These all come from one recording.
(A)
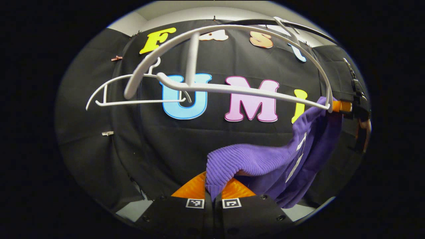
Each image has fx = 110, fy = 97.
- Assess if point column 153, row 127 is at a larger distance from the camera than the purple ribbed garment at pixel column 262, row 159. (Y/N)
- Y
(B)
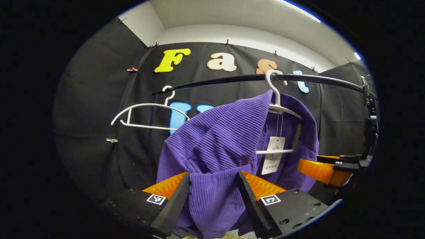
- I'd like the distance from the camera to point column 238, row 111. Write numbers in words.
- Sixteen centimetres
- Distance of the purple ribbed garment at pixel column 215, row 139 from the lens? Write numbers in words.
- Fifteen centimetres
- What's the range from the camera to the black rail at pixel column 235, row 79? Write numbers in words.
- Twenty-four centimetres
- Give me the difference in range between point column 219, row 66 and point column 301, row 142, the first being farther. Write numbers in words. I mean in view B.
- Fifty-seven centimetres
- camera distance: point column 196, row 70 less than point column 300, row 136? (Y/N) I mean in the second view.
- N
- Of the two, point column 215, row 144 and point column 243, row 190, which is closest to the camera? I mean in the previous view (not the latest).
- Point column 243, row 190
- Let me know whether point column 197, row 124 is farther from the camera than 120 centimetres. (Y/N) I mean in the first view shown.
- N
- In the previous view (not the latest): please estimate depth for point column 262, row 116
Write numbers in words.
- Fifty-eight centimetres
